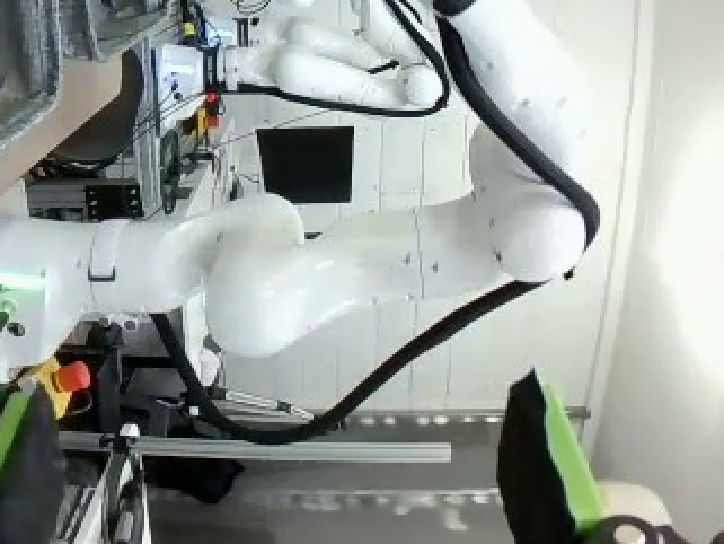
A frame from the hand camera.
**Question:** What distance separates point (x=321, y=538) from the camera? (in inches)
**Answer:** It's 135.3 in away.

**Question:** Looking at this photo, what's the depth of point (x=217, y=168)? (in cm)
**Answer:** Close to 245.7 cm.

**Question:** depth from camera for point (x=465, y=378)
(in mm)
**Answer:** The depth is 4152 mm.

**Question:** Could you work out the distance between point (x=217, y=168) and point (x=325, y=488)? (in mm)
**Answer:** 1799 mm or so.

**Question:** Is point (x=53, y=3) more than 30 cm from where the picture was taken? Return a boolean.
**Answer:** True

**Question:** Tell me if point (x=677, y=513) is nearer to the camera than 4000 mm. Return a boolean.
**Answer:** True

